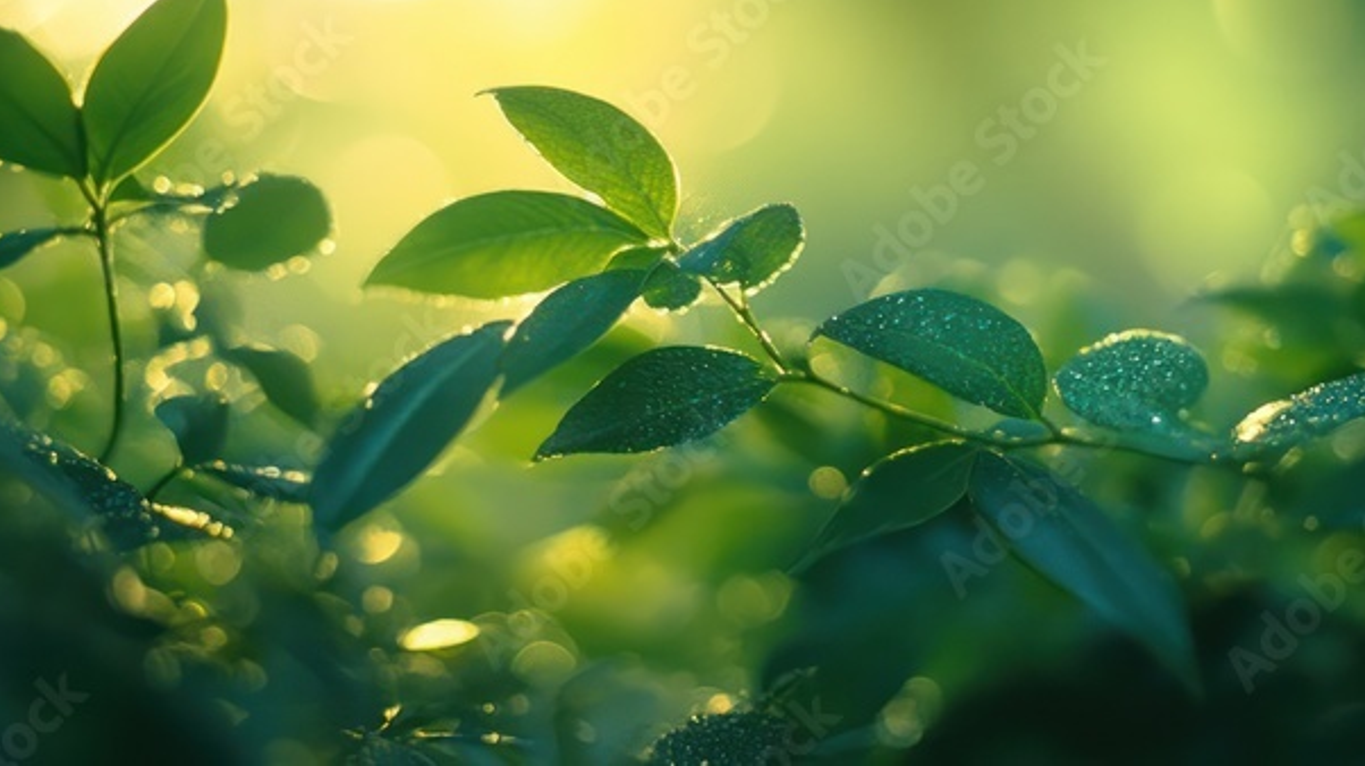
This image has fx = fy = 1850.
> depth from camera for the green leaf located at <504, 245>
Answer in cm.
26.8 cm
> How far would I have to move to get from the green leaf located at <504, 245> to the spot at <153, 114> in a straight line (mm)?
56 mm
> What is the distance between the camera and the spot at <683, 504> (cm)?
37.9 cm
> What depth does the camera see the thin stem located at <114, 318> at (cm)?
28.1 cm
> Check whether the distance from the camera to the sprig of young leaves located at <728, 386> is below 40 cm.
Yes
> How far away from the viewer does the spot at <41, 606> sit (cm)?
25.8 cm
